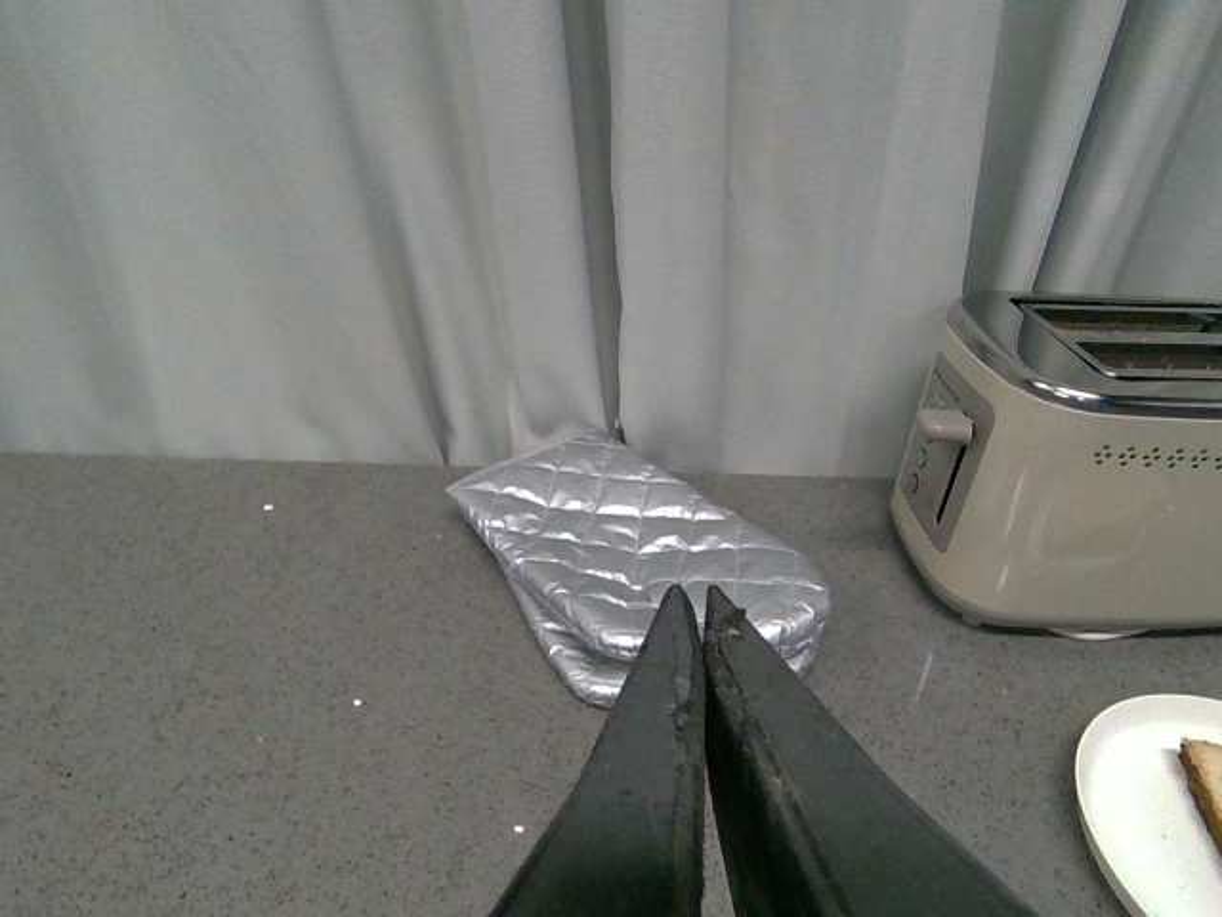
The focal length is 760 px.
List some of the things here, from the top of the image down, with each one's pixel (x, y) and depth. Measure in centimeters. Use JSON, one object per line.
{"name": "white curtain", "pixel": [726, 235], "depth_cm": 55.6}
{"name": "beige toaster", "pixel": [1060, 470], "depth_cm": 43.0}
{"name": "silver quilted pouch", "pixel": [589, 535], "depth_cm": 53.9}
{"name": "white plate", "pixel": [1142, 826], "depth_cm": 39.0}

